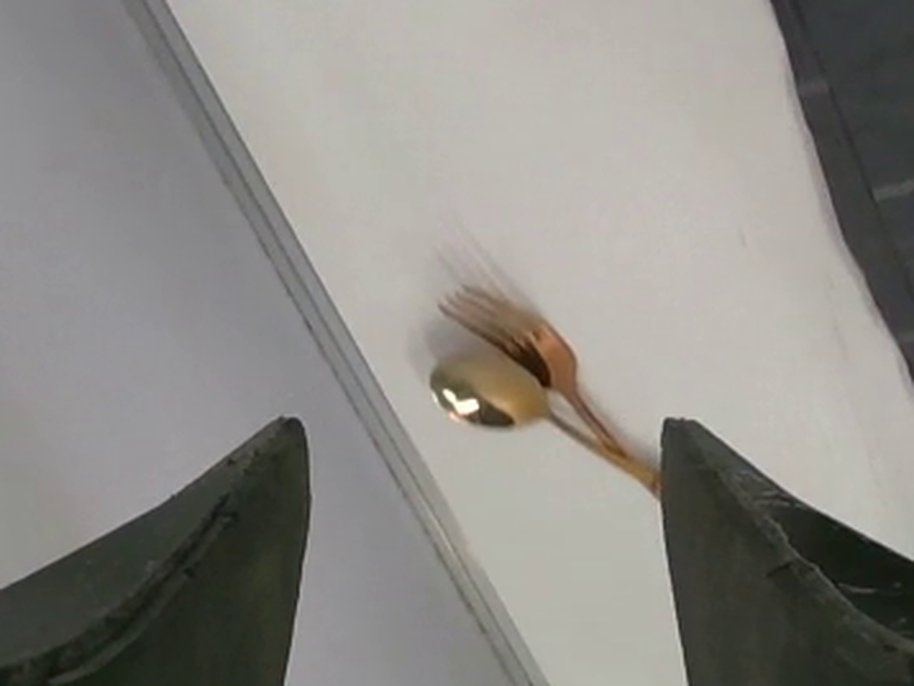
Is the gold spoon at (x=480, y=390) positioned less than 23 inches from the arm's fingertips? Return a boolean.
true

Tell me the along-axis distance from the gripper's tips to the copper fork.
6.9 inches

